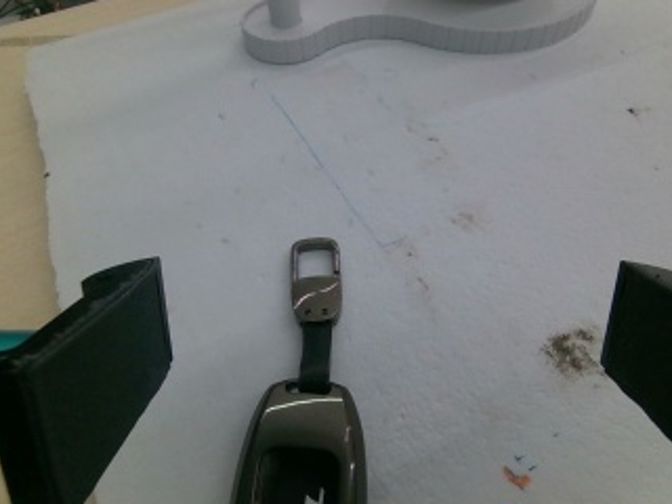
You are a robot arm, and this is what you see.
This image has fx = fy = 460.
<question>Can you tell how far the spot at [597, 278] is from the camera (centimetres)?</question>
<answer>The spot at [597, 278] sits about 19.3 centimetres away.</answer>
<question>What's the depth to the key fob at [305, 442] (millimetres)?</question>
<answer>Maybe 145 millimetres.</answer>
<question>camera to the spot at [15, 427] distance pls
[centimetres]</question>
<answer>Depth: 5.6 centimetres.</answer>
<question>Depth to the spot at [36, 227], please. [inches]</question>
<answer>9.7 inches.</answer>
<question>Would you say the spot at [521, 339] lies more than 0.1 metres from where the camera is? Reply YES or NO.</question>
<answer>YES</answer>
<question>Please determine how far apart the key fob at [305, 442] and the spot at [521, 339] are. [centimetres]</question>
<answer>Around 9.4 centimetres.</answer>
